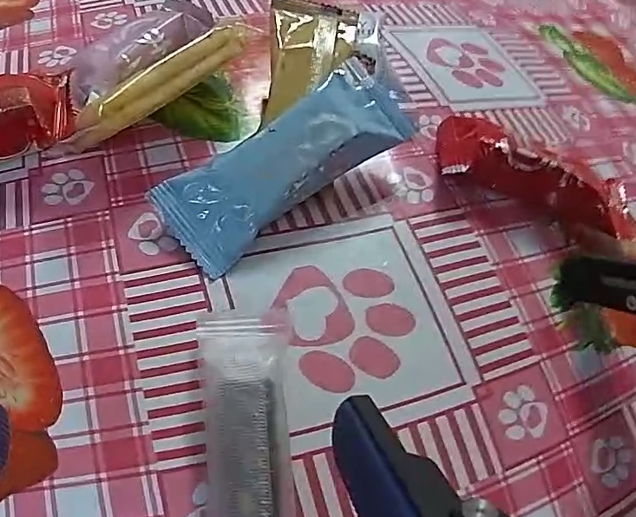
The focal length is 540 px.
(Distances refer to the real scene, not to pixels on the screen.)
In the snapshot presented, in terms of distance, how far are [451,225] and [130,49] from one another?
0.482 feet

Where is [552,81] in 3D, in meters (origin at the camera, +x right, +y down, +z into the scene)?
(0.137, -0.096, 0.269)

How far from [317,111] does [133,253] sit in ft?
0.251

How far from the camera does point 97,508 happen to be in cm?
11.6

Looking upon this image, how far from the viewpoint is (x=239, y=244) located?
163mm

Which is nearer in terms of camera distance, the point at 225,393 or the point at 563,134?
the point at 225,393

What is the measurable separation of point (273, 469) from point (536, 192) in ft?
0.468

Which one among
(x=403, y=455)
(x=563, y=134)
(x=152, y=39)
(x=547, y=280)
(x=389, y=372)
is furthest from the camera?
(x=563, y=134)

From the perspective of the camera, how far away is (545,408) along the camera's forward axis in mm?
157

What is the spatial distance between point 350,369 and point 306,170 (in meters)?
0.063

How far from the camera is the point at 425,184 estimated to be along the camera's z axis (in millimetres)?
202

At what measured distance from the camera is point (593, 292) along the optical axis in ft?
0.558

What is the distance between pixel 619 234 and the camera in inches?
7.64

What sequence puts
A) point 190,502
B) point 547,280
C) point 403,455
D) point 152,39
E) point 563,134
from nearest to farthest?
point 403,455 < point 190,502 < point 547,280 < point 152,39 < point 563,134

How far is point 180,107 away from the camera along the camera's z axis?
0.671ft

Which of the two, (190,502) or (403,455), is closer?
(403,455)

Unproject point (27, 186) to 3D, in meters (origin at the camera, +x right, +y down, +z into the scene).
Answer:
(-0.103, -0.027, 0.170)

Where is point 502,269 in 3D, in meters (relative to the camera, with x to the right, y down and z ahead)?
(0.068, 0.004, 0.185)

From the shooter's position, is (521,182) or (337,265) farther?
(521,182)

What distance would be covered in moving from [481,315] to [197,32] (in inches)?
6.56

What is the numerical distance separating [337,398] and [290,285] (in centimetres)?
3.9

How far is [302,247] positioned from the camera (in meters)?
0.175

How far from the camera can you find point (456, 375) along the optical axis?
15.8cm
